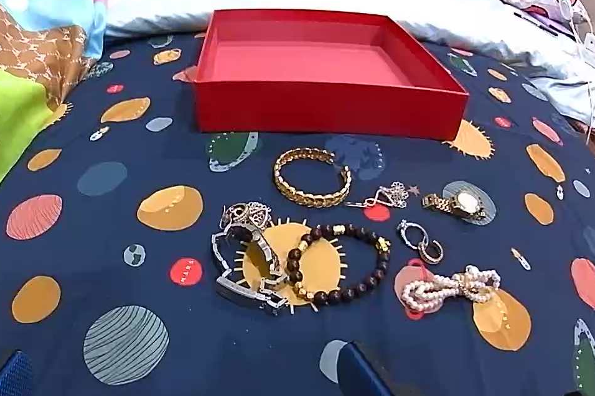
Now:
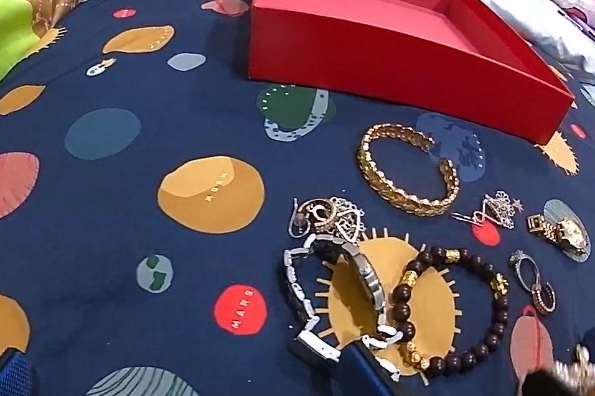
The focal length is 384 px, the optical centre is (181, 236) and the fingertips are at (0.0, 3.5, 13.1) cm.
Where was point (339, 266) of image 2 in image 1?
[251, 243]
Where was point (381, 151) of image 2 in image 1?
[292, 168]
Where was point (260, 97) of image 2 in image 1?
[208, 144]
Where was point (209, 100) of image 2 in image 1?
[172, 150]
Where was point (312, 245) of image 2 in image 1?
[229, 230]
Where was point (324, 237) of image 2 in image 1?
[237, 225]
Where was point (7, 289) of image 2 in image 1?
[47, 272]
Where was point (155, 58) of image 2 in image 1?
[137, 123]
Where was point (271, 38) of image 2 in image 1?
[212, 103]
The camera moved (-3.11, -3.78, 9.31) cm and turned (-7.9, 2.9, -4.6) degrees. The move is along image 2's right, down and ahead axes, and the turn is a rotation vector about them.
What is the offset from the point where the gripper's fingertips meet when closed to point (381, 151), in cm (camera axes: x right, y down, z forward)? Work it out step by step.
In image 1: (292, 168)
Lens distortion: too large to triangulate
Depth ≈ 18.1 cm
Right of the camera ≈ 10.7 cm
Down from the camera ≈ -4.5 cm
From the fingertips = (right, down, depth) − fingertips = (10.7, -4.5, 18.1) − (0.0, 3.5, 13.1) = (10.7, -8.0, 5.0) cm
Would closing now pinch that exact spot? no
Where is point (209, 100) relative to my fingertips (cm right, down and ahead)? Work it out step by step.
In image 1: (172, 150)
Lens distortion: small
With the camera's turn undone = (172, 150) rotated by (7.9, -2.9, 4.6) degrees = (161, 91)
Shift in x = 161 − 209 = -48 px
Pixels from centre = 161 − 181 = -20 px
Depth = (focal length × move right − pixels from centre × move ahead) / shift = (384 × (-3.11) − (-20) × 9.31) / (-48) = (-1194.24 − (-186.2)) / (-48) = -1008.04 / (-48) = 21.0 cm
Right of the camera ≈ 1.6 cm
Down from the camera ≈ -7.8 cm
From the fingertips = (right, down, depth) − fingertips = (1.6, -7.8, 21.0) − (0.0, 3.5, 13.1) = (1.6, -11.3, 7.9) cm
Would closing now pinch that exact spot? no
